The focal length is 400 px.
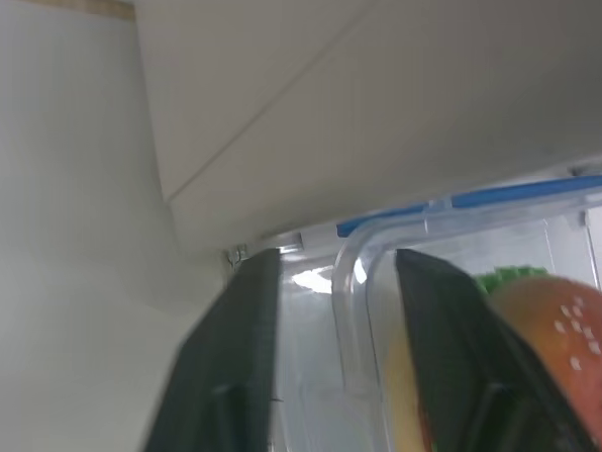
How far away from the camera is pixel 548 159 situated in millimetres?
60

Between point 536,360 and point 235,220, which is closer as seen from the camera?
point 536,360

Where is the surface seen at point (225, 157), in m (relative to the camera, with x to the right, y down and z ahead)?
(-0.018, -0.017, 0.096)

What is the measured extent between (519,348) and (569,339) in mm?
74

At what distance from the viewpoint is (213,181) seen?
104 mm

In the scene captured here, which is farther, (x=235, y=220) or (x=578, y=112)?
(x=235, y=220)

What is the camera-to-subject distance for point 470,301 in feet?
0.242

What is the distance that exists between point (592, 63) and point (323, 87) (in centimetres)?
3.9

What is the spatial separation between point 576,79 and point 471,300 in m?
0.041

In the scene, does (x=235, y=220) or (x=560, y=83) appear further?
(x=235, y=220)

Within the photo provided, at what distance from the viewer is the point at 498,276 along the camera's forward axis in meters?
0.156

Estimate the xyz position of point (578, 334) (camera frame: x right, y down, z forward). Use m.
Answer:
(0.088, 0.035, 0.124)

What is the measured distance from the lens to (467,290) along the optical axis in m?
0.077

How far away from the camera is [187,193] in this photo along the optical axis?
11.8 centimetres

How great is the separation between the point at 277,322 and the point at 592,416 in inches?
4.05

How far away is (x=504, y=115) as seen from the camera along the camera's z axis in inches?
2.35

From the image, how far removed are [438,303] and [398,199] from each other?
22mm

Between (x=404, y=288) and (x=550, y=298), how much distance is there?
2.96 inches

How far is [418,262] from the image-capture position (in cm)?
9.1

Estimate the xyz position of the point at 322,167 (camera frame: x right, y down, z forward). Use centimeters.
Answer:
(0.4, -1.1, 7.5)

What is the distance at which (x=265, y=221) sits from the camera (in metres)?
0.096
